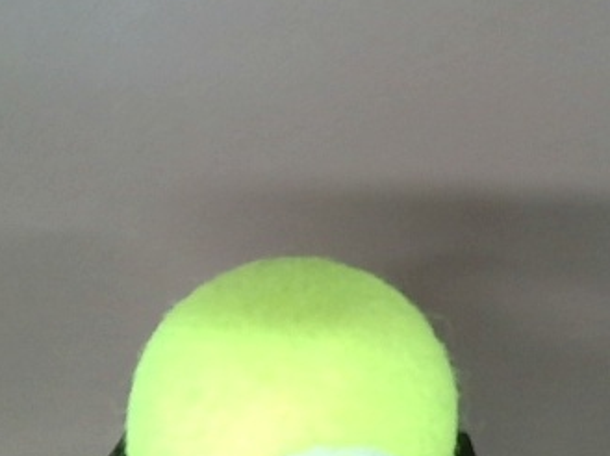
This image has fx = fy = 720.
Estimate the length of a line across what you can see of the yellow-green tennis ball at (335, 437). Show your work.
Real size ≈ 5.7 cm
Edge pixels: (127, 437), (455, 437)
Size in the image = 455 − 127 = 328 px
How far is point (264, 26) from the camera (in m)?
0.24
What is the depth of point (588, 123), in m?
0.25
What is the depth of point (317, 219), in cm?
25.2
